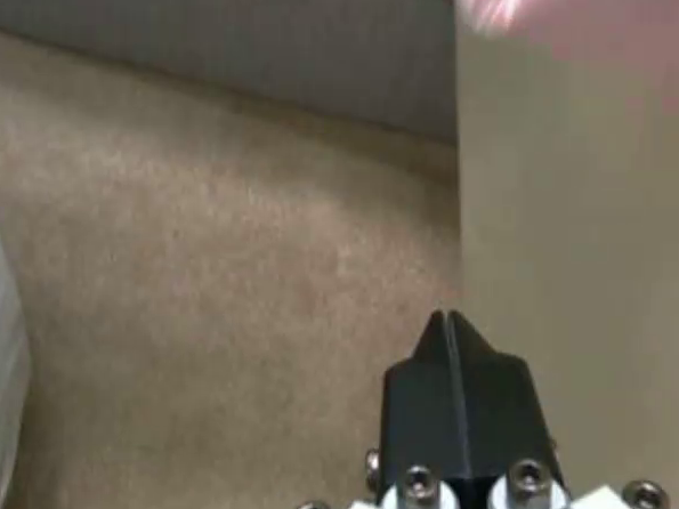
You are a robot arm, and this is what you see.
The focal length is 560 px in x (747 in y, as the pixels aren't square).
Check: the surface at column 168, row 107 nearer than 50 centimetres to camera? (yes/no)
No.
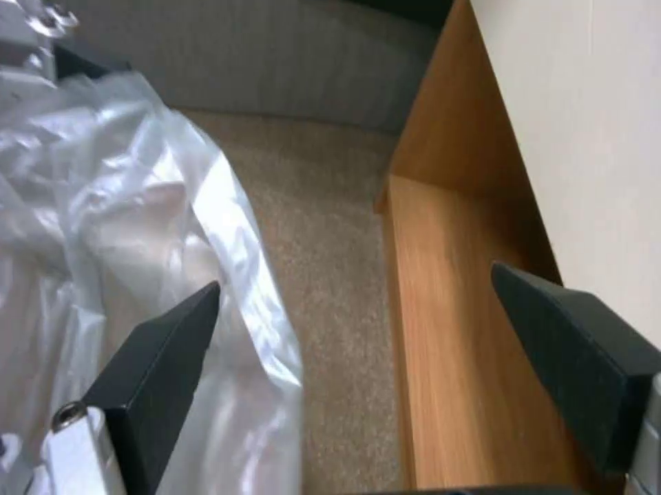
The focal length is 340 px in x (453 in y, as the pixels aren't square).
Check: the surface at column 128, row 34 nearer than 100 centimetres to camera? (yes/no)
Yes.
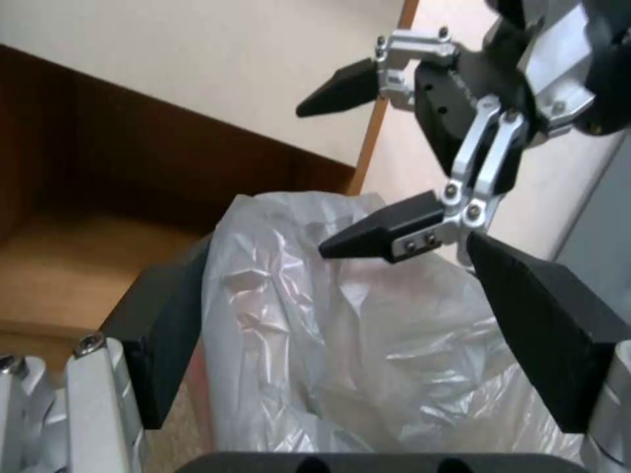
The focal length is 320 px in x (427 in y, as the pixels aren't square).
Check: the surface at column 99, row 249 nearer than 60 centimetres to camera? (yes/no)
Yes.
